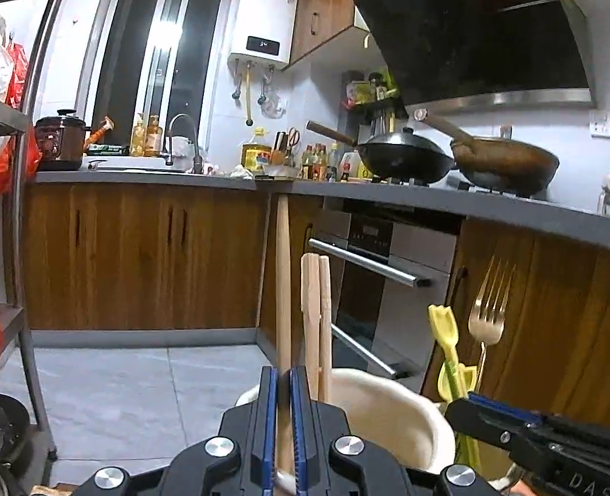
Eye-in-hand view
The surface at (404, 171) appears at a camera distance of 1.17 m.
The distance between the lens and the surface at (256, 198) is 1.56 m.
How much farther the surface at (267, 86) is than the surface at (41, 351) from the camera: 0.81 m.
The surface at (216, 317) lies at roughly 1.58 m from the camera.
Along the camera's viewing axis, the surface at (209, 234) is 1.50 m out.
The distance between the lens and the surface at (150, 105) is 1.89 m.
